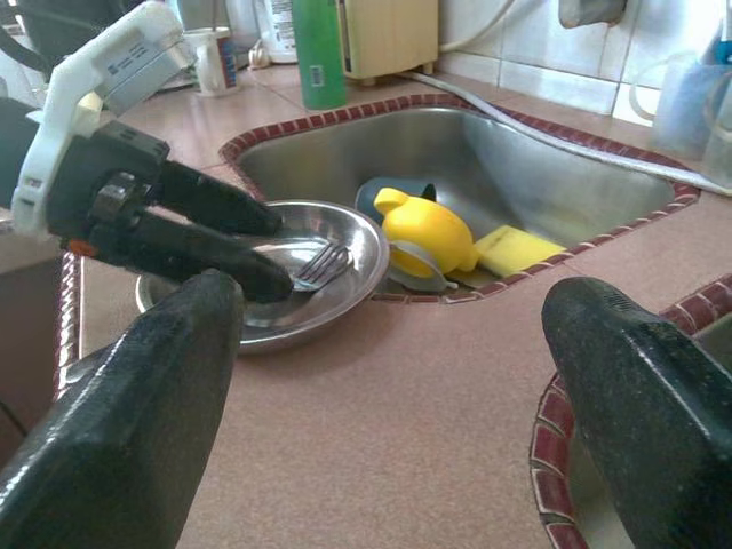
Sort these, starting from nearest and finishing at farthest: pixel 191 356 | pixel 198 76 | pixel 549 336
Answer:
pixel 191 356, pixel 549 336, pixel 198 76

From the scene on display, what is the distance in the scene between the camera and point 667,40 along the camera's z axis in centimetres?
44.0

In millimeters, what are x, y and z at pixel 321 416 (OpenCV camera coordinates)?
(-18, 68, 206)

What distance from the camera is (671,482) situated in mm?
62

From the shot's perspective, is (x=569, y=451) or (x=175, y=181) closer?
(x=569, y=451)

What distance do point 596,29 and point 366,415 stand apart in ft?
1.675

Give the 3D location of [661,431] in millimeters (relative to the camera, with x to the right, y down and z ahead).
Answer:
(42, 23, 63)

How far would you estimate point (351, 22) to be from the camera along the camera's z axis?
0.619 m

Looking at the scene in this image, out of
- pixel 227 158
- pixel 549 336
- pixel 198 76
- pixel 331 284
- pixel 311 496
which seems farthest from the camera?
pixel 198 76

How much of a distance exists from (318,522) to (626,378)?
0.448ft

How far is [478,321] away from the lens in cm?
24.9

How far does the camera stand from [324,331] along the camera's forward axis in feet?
0.825

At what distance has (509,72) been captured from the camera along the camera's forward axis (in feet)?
2.064

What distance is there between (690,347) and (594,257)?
24.7cm

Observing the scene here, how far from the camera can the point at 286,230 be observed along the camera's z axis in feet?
1.066

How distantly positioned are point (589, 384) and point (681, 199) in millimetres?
344

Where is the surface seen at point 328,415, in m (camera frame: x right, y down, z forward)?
(-0.015, 0.067, 0.206)

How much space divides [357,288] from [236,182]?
238 mm

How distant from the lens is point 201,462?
78 mm

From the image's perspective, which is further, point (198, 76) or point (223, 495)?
point (198, 76)

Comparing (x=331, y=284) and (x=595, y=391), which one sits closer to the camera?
(x=595, y=391)

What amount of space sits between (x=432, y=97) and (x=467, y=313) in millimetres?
470

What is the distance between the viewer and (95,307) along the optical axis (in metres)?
0.292
